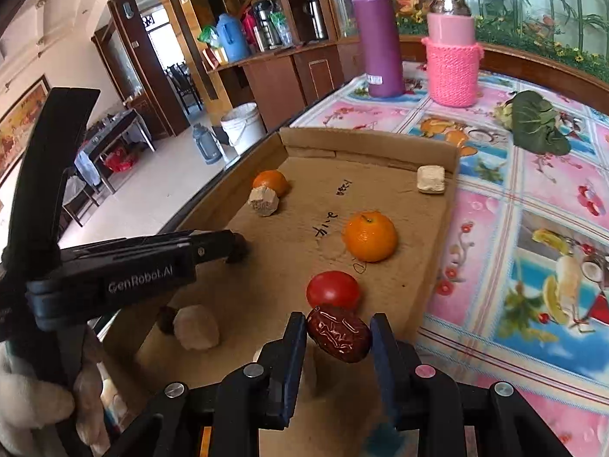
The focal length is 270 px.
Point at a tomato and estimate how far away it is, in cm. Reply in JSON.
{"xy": [333, 291], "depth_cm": 15.2}
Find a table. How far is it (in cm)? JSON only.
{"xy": [534, 194], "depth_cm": 20.0}
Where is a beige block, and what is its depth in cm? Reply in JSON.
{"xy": [263, 201], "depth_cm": 22.4}
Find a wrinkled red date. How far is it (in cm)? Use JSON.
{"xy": [338, 338], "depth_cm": 11.2}
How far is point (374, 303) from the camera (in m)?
0.170
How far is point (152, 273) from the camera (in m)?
0.089
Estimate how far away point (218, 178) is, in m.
0.312
